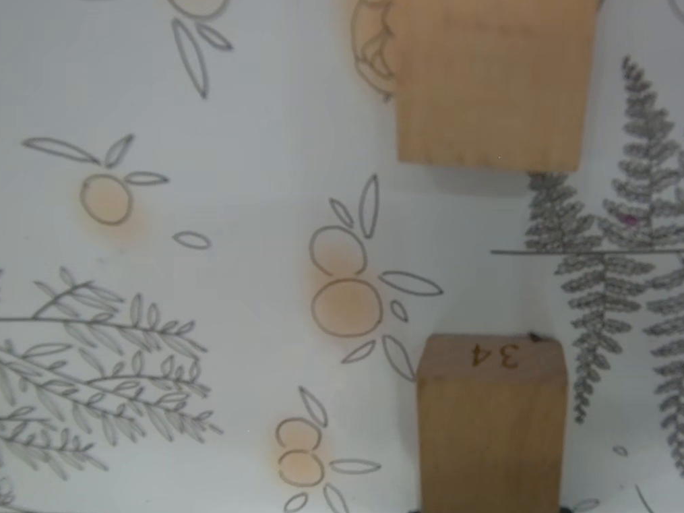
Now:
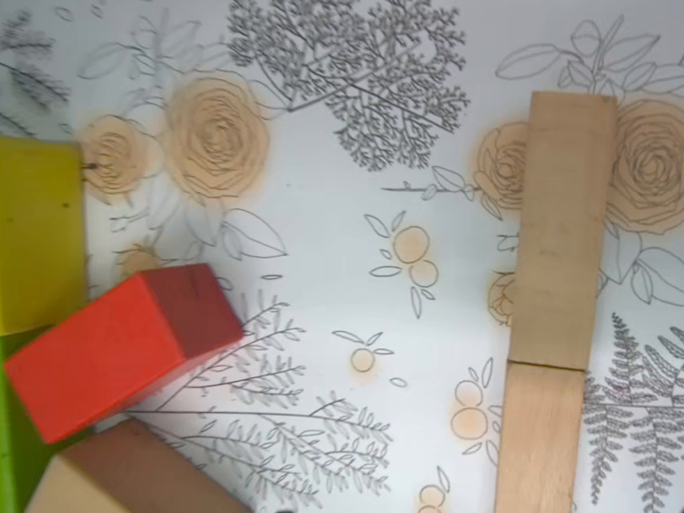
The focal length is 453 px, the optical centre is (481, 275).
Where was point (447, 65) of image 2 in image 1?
out of view
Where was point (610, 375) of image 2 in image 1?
[614, 194]
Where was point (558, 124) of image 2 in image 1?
out of view
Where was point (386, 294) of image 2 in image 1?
[119, 43]
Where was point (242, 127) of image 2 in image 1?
out of view
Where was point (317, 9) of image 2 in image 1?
out of view
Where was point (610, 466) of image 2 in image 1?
[607, 360]
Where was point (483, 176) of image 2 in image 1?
out of view
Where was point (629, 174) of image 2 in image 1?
out of view
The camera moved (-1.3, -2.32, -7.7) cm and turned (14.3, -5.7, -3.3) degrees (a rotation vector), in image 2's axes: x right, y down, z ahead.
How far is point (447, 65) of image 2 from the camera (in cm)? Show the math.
Same point in image 1: out of view, so can't triangulate
Depth ≈ 14.7 cm
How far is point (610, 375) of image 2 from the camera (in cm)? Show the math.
Same point in image 1: (614, 194)
Lens distortion: small, but non-square pixels can throw off triangulation
Depth ≈ 15.1 cm
